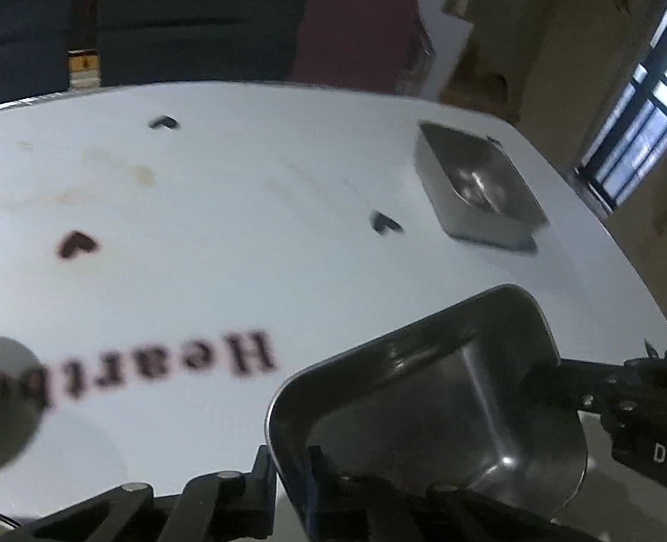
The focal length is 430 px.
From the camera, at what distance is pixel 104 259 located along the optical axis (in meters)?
0.247

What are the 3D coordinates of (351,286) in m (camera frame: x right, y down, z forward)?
(0.012, 0.010, 0.289)

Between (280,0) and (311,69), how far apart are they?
3.406ft

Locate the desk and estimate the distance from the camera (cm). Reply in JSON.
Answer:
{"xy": [236, 212], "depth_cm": 30.8}

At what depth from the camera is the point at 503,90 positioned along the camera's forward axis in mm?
2612

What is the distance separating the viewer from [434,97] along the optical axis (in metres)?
2.267

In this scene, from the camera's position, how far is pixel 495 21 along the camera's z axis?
7.277 feet

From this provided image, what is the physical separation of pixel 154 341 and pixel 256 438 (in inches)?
3.10

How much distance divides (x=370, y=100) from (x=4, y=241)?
0.433 metres

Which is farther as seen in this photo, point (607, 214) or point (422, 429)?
point (607, 214)

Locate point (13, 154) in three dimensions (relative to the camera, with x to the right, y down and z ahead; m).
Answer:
(-0.274, -0.120, 0.295)

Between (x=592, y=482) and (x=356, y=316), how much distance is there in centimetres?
20.9

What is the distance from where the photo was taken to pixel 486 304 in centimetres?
20.1

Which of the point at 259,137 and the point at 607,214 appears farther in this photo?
the point at 607,214

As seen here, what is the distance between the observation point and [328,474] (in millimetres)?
106

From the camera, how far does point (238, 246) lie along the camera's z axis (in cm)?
28.5

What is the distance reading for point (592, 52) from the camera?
1919 millimetres

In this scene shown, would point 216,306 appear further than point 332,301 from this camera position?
No

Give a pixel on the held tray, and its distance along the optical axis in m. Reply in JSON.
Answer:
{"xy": [426, 391], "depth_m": 0.199}
